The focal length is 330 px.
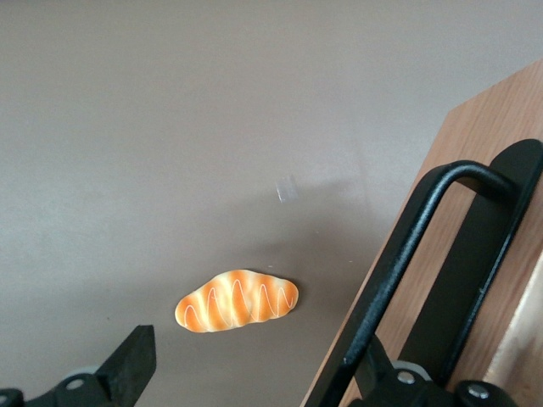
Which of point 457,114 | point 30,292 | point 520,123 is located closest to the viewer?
point 520,123

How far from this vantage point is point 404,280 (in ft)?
0.582

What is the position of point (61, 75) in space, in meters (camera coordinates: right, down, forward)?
(-0.250, -0.157, 0.384)

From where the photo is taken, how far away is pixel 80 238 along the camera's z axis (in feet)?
1.232

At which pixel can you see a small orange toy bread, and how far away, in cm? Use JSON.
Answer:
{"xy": [237, 302], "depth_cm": 36.1}

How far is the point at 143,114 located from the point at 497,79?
44.2 centimetres

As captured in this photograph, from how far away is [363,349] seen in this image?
11.9 centimetres

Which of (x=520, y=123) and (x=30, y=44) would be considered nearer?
(x=520, y=123)

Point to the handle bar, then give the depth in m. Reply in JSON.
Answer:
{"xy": [407, 254], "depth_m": 0.120}

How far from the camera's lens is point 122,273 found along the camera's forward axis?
0.377 metres

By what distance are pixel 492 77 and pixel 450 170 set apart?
384 millimetres

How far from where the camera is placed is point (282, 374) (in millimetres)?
381

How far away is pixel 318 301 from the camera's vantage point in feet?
1.273

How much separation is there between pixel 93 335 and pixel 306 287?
0.817ft

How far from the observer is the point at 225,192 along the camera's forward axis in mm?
388

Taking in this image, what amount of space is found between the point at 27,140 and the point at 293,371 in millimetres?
409

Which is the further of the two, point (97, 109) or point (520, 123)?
point (97, 109)

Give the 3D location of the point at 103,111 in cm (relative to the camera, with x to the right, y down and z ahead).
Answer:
(-20.0, -11.4, 38.5)

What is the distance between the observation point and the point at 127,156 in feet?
1.259
